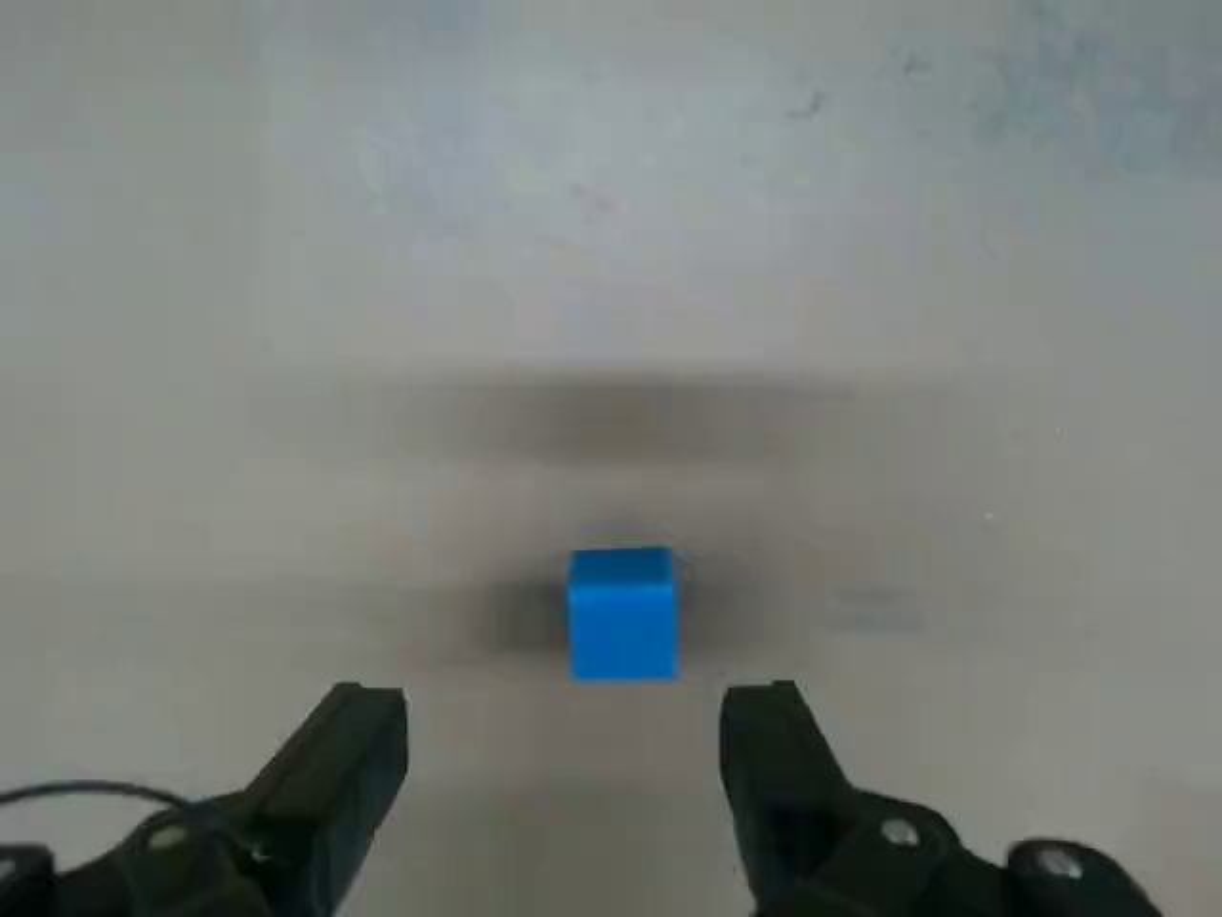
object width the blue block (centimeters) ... 3.6
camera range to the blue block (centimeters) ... 23.8
